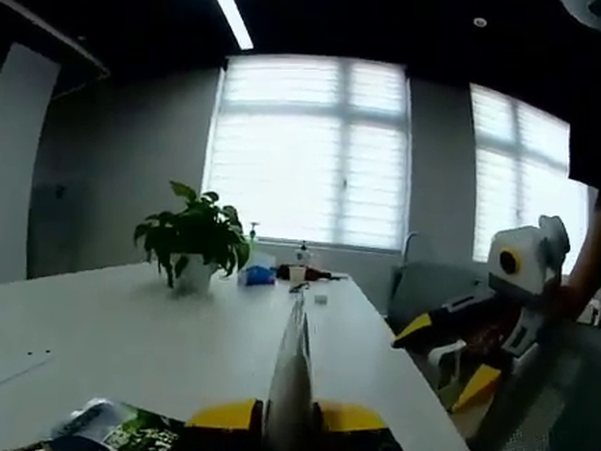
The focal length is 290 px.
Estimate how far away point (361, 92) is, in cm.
228.6
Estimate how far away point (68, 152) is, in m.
2.60
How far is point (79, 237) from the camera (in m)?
2.63
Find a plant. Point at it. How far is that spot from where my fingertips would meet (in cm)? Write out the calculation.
Where the fingertips would meet: at (280, 379), depth ≈ 12.4 cm
Plant: at (205, 228), depth ≈ 87.1 cm
Ahead = object depth - fingertip depth = 87.1 - 12.4 = 74.7 cm
Right of the fingertips ≈ -24.6 cm
Down from the fingertips ≈ -16.5 cm
Distance = √(ahead² + right² + down²) = √(74.7² + (-24.6)² + (-16.5)²) = 80.4 cm
